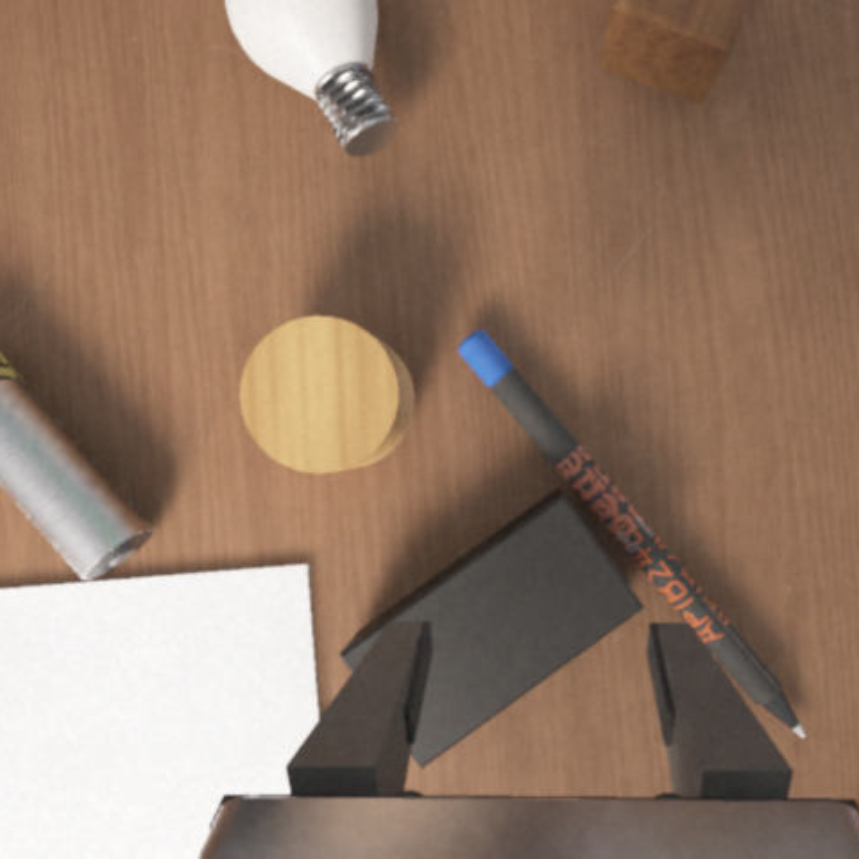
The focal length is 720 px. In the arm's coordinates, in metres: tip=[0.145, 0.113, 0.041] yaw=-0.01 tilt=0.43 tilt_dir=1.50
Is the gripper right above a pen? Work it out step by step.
Pen: at (627, 525)
Where the gripper would land: (535, 591)
Error right in the picture ≈ 0.026 m
Error up in the picture ≈ 0.015 m
Picture right, in the arm's axes = (cos(yaw), sin(yaw)) = (cos(-0.01), sin(-0.01)) = (1.000, -0.010)
Picture up, in the arm's axes = (-sin(yaw), cos(yaw)) = (0.010, 1.000)
Move = error right · picture right + error up · picture up = 0.026 · (1.000, -0.010) + 0.015 · (0.010, 1.000) = (0.026, 0.015) m
Goal = tip + move = (0.145, 0.113) + (0.026, 0.015) = (0.171, 0.128) m
Distance to move = √(0.026² + 0.015²) = 0.030 m
Lined up (within 0.02 m)? 0.030 ≥ 0.02, so no
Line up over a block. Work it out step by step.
Block: at (507, 620)
Where the gripper would land: (535, 591)
Error right in the picture ≈ -0.008 m
Error up in the picture ≈ -0.007 m
Picture right, in the arm's axes = (cos(yaw), sin(yaw)) = (cos(-0.01), sin(-0.01)) = (1.000, -0.010)
Picture up, in the arm's axes = (-sin(yaw), cos(yaw)) = (0.010, 1.000)
Move = error right · picture right + error up · picture up = -0.008 · (1.000, -0.010) + (-0.007) · (0.010, 1.000) = (-0.008, -0.007) m
Goal = tip + move = (0.145, 0.113) + (-0.008, -0.007) = (0.137, 0.106) m
Distance to move = √((-0.008)² + (-0.007)²) = 0.011 m
Already lined up (within 0.02 m)? 0.011 < 0.02, so yes
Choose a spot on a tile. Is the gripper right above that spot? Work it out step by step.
Tile: at (131, 709)
Where the gripper would land: (535, 591)
Error right in the picture ≈ -0.115 m
Error up in the picture ≈ -0.038 m
Picture right, in the arm's axes = (cos(yaw), sin(yaw)) = (cos(-0.01), sin(-0.01)) = (1.000, -0.010)
Picture up, in the arm's axes = (-sin(yaw), cos(yaw)) = (0.010, 1.000)
Move = error right · picture right + error up · picture up = -0.115 · (1.000, -0.010) + (-0.038) · (0.010, 1.000) = (-0.115, -0.037) m
Goal = tip + move = (0.145, 0.113) + (-0.115, -0.037) = (0.030, 0.076) m
Distance to move = √((-0.115)² + (-0.037)²) = 0.121 m
Lined up (within 0.02 m)? 0.121 ≥ 0.02, so no
